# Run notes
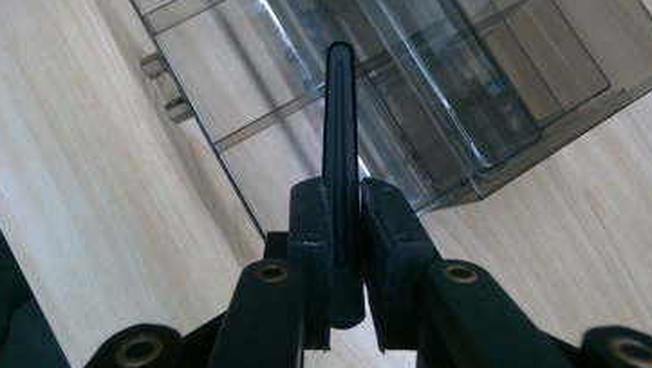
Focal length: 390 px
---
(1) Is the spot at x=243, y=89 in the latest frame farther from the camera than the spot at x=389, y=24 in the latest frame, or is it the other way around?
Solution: the spot at x=243, y=89 in the latest frame
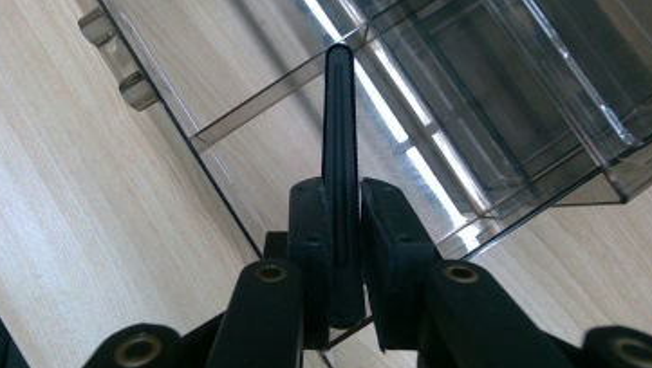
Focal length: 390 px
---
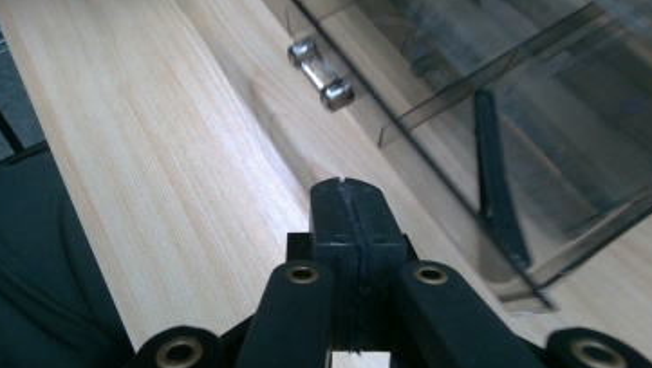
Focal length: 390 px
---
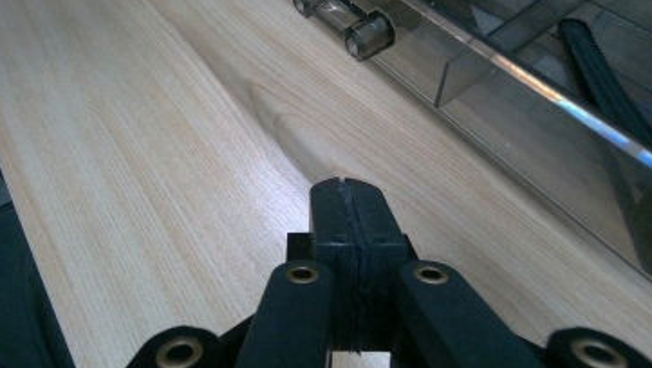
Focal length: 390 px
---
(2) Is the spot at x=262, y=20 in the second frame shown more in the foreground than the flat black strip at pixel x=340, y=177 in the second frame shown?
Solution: no
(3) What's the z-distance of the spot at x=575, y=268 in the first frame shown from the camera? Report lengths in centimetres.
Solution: roughly 28.5 centimetres
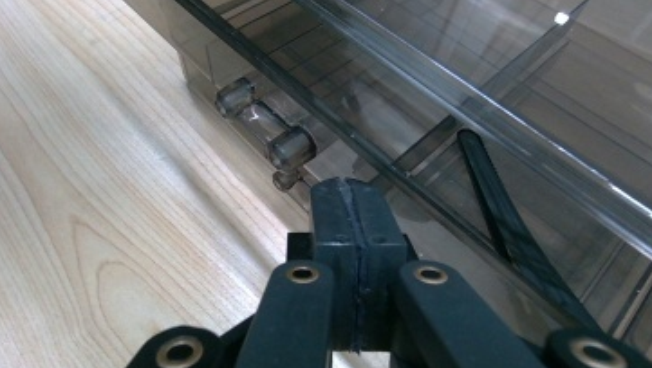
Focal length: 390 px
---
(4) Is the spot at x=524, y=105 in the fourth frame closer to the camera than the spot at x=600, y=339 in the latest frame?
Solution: no
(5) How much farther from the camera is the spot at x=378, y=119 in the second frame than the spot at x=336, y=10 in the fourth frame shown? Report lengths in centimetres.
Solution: 9.3 centimetres
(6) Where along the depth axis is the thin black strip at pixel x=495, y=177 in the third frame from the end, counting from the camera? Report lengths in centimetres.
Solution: roughly 15.3 centimetres
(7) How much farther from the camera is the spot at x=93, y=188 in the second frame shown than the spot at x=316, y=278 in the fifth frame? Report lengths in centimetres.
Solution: 12.5 centimetres
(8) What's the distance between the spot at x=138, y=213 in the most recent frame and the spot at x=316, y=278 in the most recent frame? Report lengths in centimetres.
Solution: roughly 15.3 centimetres
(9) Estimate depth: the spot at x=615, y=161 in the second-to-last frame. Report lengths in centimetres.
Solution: roughly 8.1 centimetres
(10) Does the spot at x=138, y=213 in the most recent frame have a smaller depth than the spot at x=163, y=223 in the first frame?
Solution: yes
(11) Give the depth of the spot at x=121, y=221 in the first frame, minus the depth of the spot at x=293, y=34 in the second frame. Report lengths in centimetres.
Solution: 3.5 centimetres
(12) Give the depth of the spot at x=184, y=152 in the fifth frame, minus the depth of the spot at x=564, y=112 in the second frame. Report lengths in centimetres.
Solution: 10.6 centimetres
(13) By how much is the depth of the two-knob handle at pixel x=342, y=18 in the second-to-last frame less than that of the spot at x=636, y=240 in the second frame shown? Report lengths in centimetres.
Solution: 9.9 centimetres
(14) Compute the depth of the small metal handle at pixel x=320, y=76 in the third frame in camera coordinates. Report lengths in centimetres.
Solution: roughly 16.0 centimetres
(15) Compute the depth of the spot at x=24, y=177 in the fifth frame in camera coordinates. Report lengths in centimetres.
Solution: roughly 19.7 centimetres
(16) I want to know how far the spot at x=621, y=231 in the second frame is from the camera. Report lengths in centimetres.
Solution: roughly 21.2 centimetres
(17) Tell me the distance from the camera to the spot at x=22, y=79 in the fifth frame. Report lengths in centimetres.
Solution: roughly 23.1 centimetres
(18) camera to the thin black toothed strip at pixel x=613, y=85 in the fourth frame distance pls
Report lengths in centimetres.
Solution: roughly 10.8 centimetres
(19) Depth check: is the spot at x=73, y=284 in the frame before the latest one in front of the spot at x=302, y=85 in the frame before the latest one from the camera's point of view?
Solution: yes
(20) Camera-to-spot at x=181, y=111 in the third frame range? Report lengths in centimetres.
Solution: roughly 24.5 centimetres
